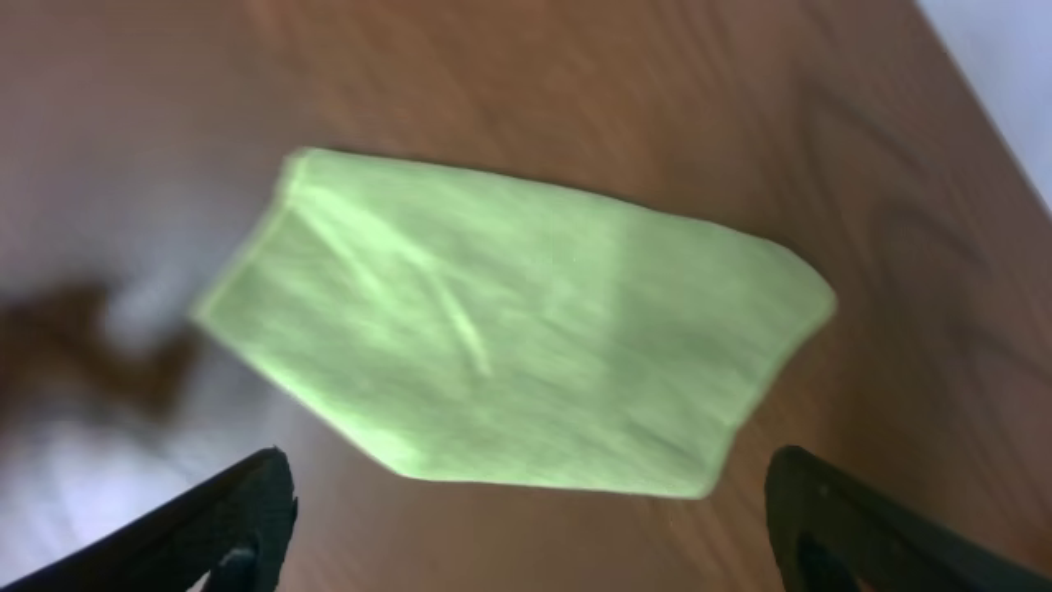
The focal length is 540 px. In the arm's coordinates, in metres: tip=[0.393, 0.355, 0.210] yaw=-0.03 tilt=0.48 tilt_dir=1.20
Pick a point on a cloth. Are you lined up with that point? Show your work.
Cloth: pixel (512, 352)
Spot straight below the gripper: (460, 360)
Error right in the image ≈ 0.031 m
Error up in the image ≈ 0.005 m
Image right, in the arm's axes = (cos(yaw), sin(yaw)) = (cos(-0.03), sin(-0.03)) = (1.000, -0.030)
Image up, in the arm's axes = (-sin(yaw), cos(yaw)) = (0.030, 1.000)
Move = error right * image right + error up * image up = 0.031 * (1.000, -0.030) + 0.005 * (0.030, 1.000) = (0.031, 0.004) m
Goal = tip + move = (0.393, 0.355) + (0.031, 0.004) = (0.424, 0.359) m
Length of the move = sqrt(0.031^2 + 0.004^2) = 0.031 m
Lined up (within 0.02 m)? 0.031 >= 0.02, so no
